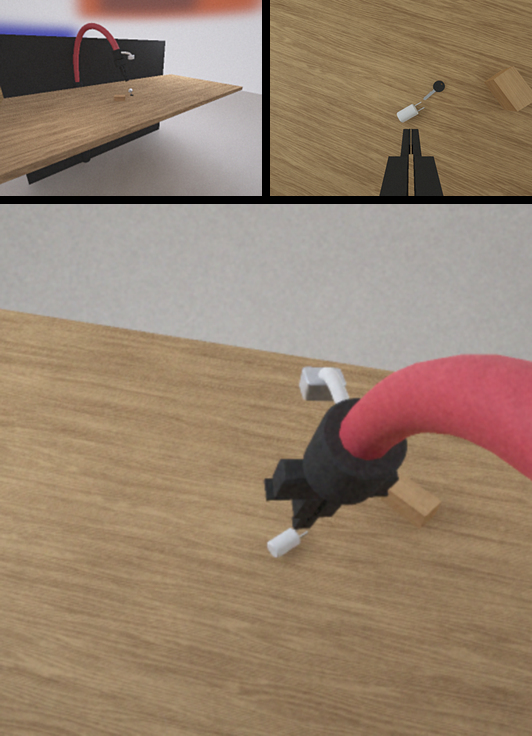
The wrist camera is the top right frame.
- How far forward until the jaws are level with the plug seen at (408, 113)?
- around 6.5 centimeters
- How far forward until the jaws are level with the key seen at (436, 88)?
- around 9.4 centimeters
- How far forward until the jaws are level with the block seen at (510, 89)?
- around 5.4 centimeters
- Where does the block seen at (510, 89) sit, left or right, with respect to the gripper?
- right
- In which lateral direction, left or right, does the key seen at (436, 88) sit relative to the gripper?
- right
